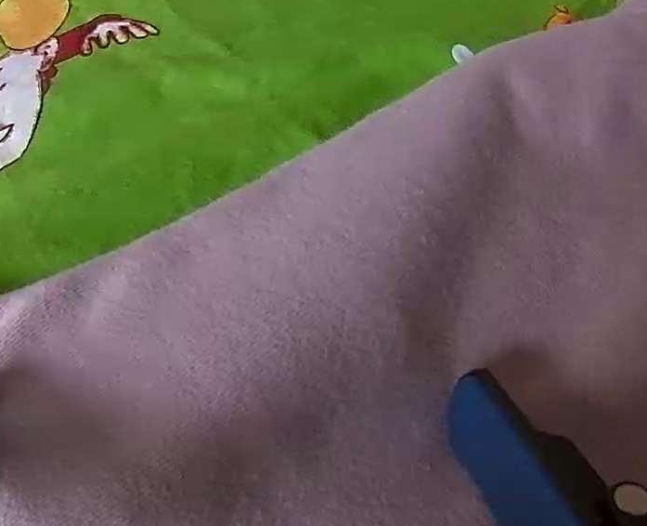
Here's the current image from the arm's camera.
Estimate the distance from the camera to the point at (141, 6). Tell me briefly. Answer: That's 194 millimeters.
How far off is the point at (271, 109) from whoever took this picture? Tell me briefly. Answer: I'd say 168 millimeters.
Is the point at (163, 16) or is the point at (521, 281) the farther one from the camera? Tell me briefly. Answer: Probably the point at (163, 16).
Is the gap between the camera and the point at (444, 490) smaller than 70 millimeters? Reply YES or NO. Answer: NO.
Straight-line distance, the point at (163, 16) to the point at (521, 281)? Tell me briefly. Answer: Somewhere around 154 millimeters.
